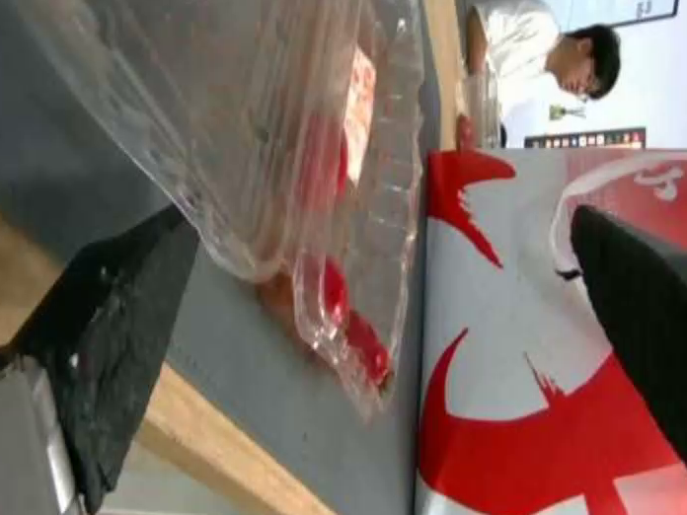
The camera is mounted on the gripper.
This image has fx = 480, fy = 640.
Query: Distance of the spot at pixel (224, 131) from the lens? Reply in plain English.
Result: The spot at pixel (224, 131) sits 0.152 m from the camera.
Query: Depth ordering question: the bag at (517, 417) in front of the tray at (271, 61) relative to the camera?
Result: No
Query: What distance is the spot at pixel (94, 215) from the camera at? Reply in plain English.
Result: In this image, the depth of the spot at pixel (94, 215) is roughly 0.109 m.
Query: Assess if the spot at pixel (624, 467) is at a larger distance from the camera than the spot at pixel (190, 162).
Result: Yes
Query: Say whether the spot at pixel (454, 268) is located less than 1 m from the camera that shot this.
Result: Yes
